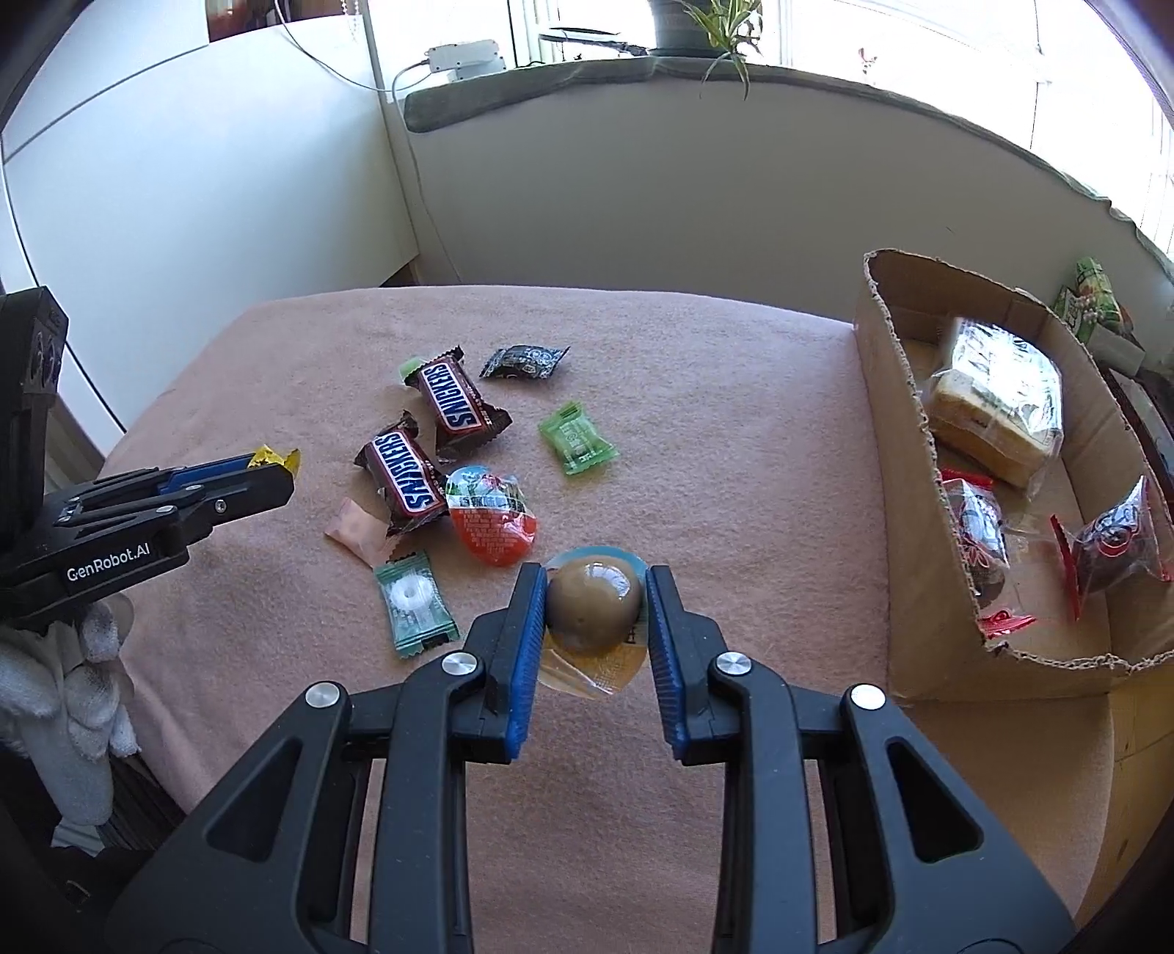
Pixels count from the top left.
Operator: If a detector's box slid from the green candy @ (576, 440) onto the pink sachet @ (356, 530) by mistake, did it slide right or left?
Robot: left
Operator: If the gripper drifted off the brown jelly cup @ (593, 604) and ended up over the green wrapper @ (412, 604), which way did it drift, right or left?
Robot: left
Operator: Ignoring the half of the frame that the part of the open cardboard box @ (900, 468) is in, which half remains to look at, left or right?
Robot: left
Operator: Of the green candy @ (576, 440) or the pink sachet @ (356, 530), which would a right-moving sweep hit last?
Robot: the green candy
